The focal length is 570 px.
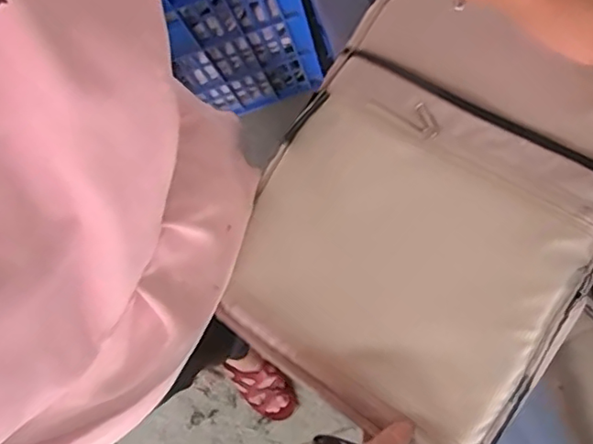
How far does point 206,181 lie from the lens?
1.454 ft

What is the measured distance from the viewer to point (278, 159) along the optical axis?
20.69 inches

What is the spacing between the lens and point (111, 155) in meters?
0.295

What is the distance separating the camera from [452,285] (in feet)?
1.403

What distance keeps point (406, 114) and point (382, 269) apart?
134 mm

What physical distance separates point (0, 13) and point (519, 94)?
36.2 centimetres

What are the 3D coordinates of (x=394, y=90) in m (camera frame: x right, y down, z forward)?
(0.087, -0.114, 0.484)

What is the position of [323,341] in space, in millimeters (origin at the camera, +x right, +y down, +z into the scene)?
(26, 99, 467)

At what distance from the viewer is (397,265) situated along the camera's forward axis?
0.455m

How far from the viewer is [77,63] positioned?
0.266 meters

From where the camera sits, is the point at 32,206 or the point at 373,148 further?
the point at 373,148

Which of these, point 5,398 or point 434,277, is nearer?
point 5,398

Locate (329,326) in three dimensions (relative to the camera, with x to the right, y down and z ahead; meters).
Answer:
(0.030, 0.087, 0.468)

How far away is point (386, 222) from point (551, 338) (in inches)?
6.29

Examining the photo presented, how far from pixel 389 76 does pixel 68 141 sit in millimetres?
294

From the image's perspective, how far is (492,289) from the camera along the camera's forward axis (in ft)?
1.343

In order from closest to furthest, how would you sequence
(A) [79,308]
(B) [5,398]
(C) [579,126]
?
(B) [5,398] → (A) [79,308] → (C) [579,126]

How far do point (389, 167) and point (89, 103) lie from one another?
0.872ft

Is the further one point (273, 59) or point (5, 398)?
point (273, 59)

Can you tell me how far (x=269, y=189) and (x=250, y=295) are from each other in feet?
0.311

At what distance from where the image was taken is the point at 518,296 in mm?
399

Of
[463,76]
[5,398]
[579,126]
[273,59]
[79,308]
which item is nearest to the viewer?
[5,398]

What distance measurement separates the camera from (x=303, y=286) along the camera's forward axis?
486 millimetres
